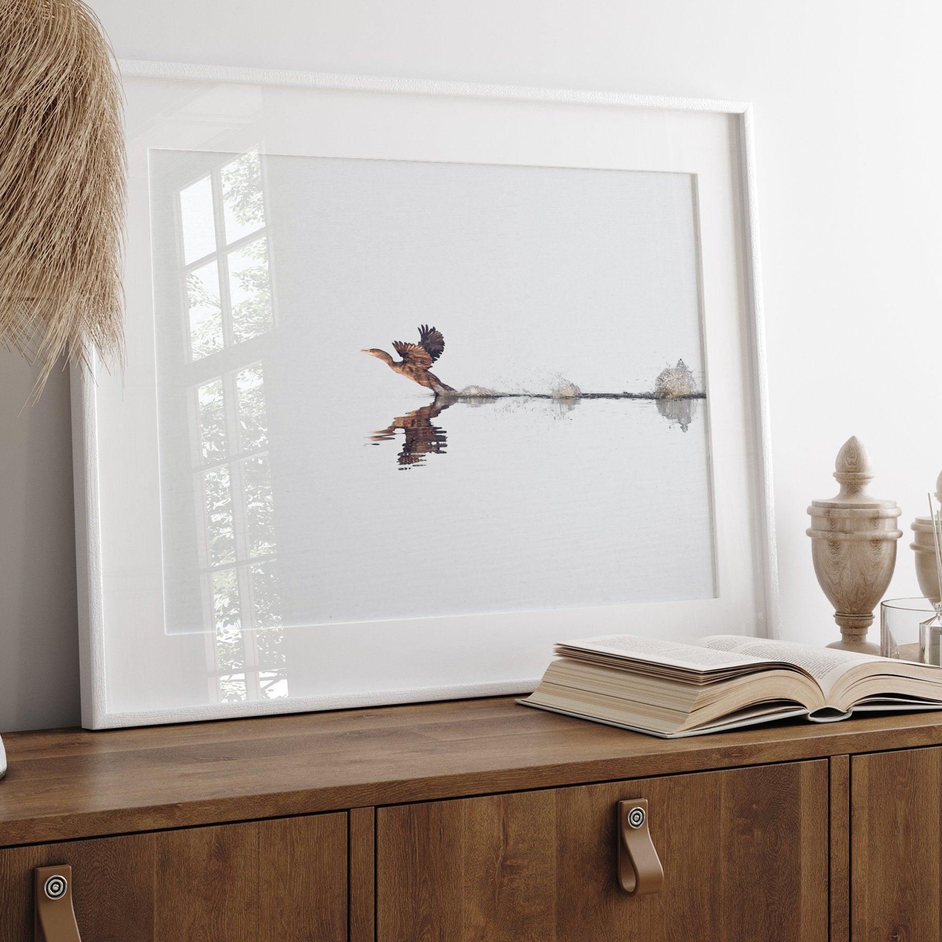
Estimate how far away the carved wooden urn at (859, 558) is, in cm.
138.1
